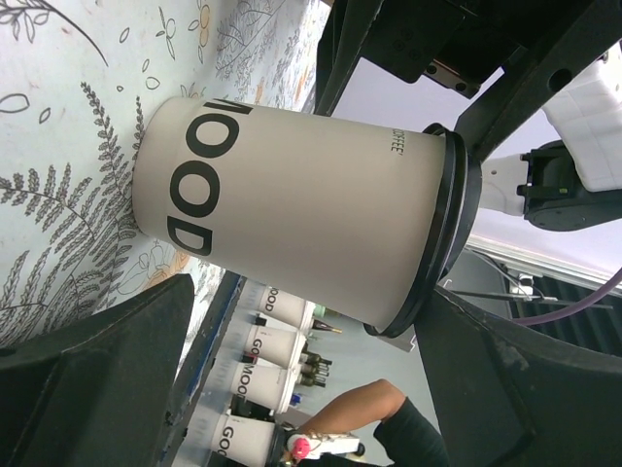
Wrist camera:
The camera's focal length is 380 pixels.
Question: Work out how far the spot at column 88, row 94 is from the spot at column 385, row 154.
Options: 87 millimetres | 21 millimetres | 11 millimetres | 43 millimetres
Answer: 87 millimetres

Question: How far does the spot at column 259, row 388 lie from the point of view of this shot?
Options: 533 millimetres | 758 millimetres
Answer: 758 millimetres

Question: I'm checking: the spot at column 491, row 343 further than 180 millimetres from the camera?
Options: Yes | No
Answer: No

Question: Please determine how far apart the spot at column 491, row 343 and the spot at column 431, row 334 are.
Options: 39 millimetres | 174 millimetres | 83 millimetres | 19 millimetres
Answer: 39 millimetres

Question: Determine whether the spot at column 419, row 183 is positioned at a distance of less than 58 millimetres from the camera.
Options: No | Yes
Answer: No

